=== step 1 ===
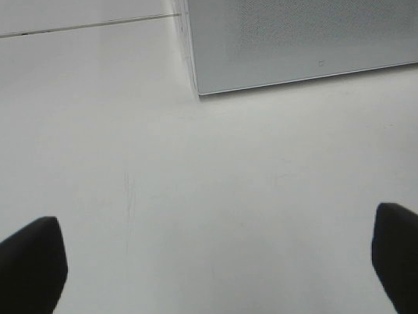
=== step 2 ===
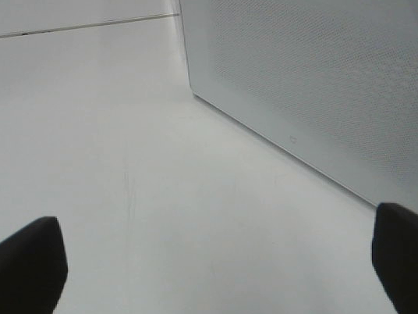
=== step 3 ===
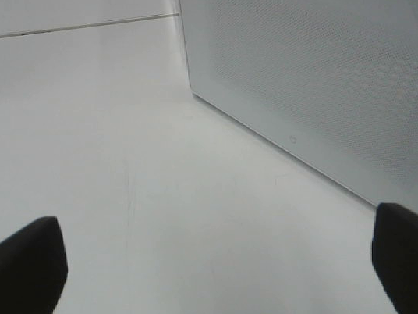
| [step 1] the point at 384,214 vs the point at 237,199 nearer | The point at 384,214. |
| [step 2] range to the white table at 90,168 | 47.6 cm. |
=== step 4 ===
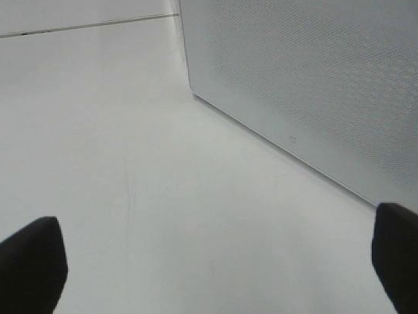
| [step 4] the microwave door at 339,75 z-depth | 32.7 cm. |
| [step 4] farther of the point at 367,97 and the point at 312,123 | The point at 312,123. |
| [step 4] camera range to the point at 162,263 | 39.3 cm. |
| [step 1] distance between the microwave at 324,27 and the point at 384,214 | 40.9 cm. |
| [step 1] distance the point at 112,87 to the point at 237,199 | 26.7 cm. |
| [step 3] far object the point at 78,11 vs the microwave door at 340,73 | The point at 78,11. |
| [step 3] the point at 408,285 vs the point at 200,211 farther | The point at 200,211. |
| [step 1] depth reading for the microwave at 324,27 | 47.1 cm. |
